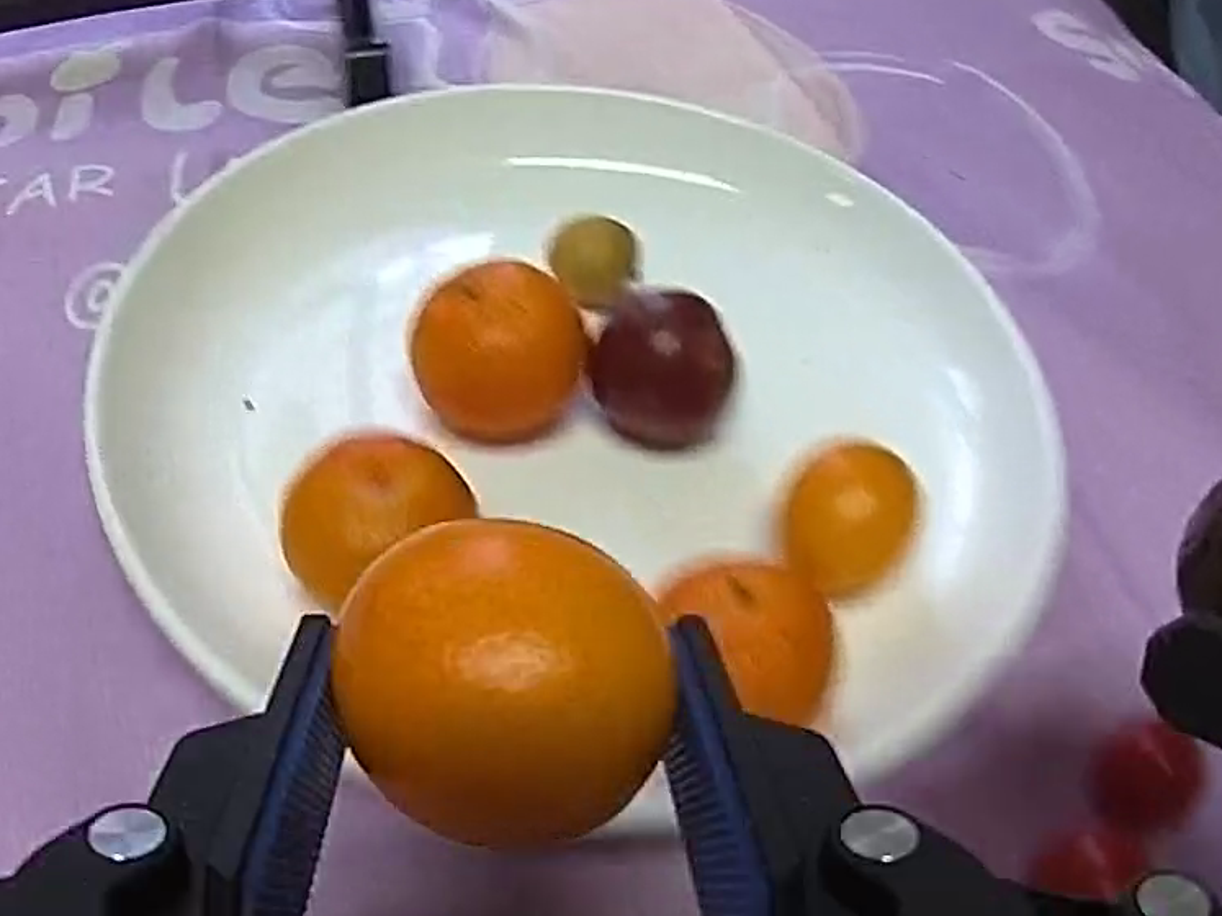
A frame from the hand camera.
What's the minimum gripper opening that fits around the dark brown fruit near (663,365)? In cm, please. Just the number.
3.7
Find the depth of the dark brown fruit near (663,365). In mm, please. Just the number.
247
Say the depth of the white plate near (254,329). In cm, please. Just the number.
28.4
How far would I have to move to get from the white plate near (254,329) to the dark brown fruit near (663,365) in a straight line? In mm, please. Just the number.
118
